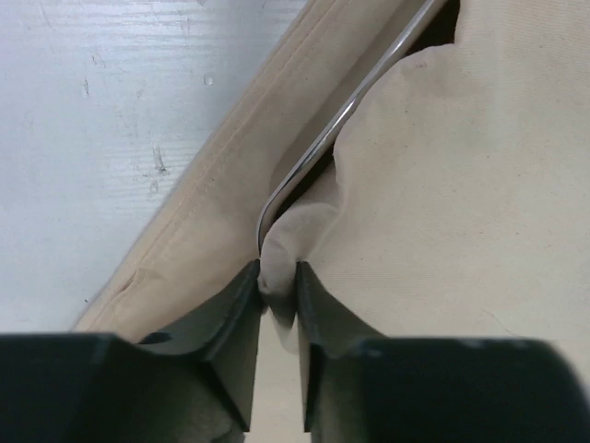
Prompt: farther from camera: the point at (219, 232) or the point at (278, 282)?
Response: The point at (219, 232).

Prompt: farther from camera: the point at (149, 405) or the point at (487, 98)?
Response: The point at (487, 98).

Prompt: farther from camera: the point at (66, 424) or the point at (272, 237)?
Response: The point at (272, 237).

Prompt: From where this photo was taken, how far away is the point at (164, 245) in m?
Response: 0.189 m.

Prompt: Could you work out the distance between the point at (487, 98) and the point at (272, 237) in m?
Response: 0.105 m.

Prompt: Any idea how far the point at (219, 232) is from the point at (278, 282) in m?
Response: 0.061 m.

